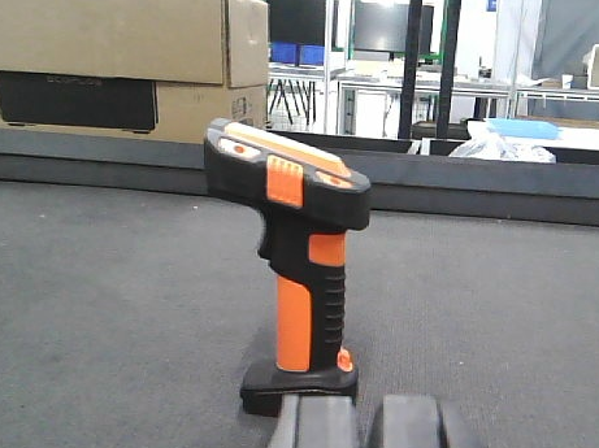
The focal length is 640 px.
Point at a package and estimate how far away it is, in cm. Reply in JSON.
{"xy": [76, 56], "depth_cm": 94.3}
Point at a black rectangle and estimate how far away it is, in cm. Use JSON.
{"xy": [30, 98], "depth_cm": 97.3}
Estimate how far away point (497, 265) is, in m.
0.735
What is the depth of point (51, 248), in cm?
71.5
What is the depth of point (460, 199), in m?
0.928
